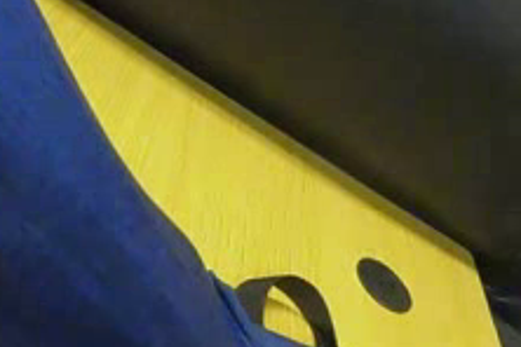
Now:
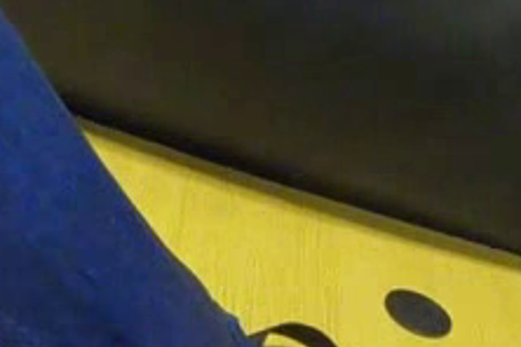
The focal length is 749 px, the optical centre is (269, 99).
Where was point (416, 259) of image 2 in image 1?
[385, 232]
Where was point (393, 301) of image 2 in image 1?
[363, 268]
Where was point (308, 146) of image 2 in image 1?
[318, 101]
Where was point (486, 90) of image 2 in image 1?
[504, 91]
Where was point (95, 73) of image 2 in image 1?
out of view
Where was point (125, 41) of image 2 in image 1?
out of view
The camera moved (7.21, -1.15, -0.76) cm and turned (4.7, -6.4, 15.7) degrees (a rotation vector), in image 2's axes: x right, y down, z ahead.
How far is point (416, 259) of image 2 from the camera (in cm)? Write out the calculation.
Match in image 1: (385, 232)
Lens distortion: too large to triangulate
Depth by eye ≈ 53.6 cm
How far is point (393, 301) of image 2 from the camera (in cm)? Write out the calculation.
Match in image 1: (363, 268)
Lens distortion: too large to triangulate
Depth by eye ≈ 47.5 cm
